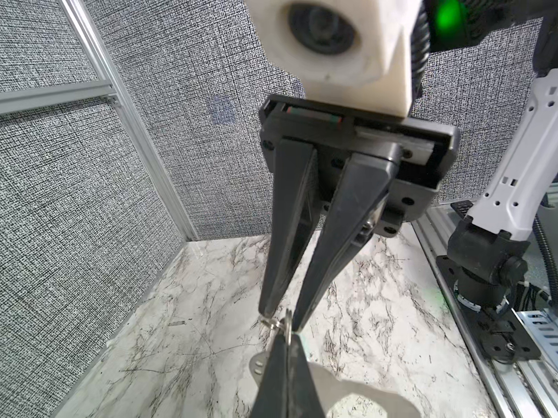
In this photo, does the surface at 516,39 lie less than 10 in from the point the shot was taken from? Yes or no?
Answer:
No.
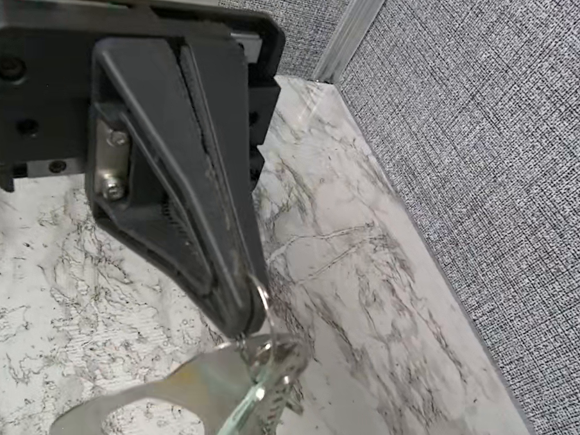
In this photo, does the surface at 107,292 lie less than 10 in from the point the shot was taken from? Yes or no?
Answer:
No.
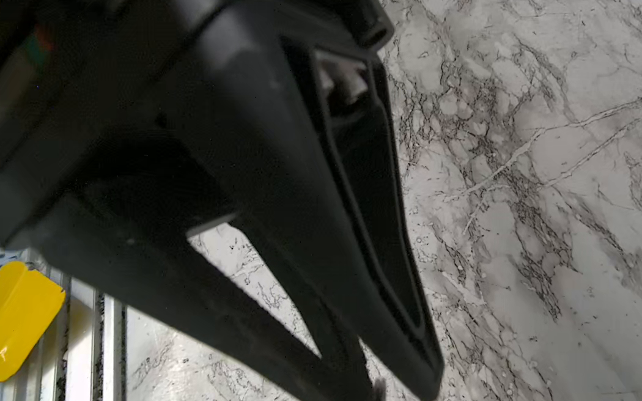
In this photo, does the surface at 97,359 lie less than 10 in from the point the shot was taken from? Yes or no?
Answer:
No.
